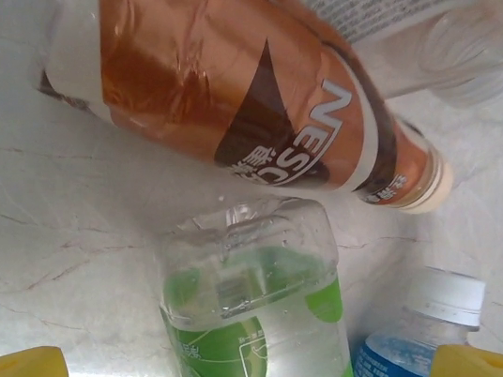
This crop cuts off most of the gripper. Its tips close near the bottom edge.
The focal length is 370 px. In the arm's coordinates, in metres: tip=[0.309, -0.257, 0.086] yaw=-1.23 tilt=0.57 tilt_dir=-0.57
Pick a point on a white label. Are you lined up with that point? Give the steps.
White label: pixel (359, 19)
Spot straight below the gripper: (233, 351)
Offset right in the image: about 0.051 m
Offset up in the image: about 0.099 m
Image right, in the arm's axes = (cos(yaw), sin(yaw)) = (cos(-1.23), sin(-1.23)) = (0.334, -0.942)
Image up, in the arm's axes = (-sin(yaw), cos(yaw)) = (0.942, 0.334)
Move = offset right * image right + offset up * image up = 0.051 * (0.334, -0.942) + 0.099 * (0.942, 0.334) = (0.110, -0.015) m
Target = tip + move = (0.309, -0.257) + (0.110, -0.015) = (0.419, -0.272) m
Distance to move = sqrt(0.110^2 + (-0.015)^2) = 0.111 m
Lined up (within 0.02 m)? 0.111 >= 0.02, so no
